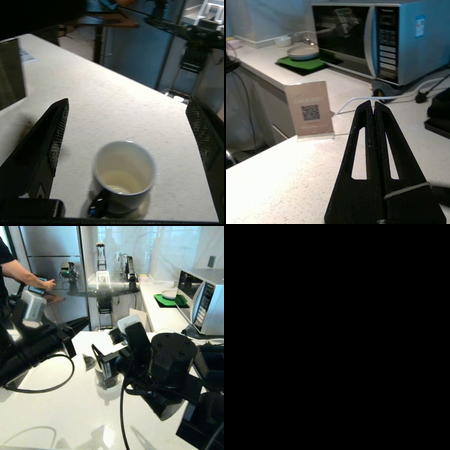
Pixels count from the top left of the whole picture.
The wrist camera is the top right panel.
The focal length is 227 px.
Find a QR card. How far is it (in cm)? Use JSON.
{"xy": [309, 109], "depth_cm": 57.5}
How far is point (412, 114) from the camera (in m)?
0.67
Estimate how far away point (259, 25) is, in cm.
147.1
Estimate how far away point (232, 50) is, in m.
1.58
